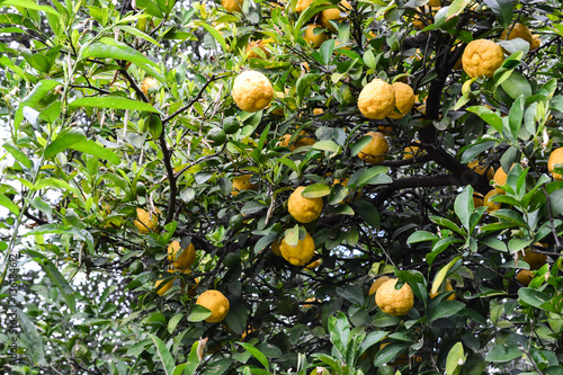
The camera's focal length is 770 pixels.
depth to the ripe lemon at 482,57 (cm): 142.3
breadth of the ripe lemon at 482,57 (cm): 7.3
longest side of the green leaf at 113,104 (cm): 10.2
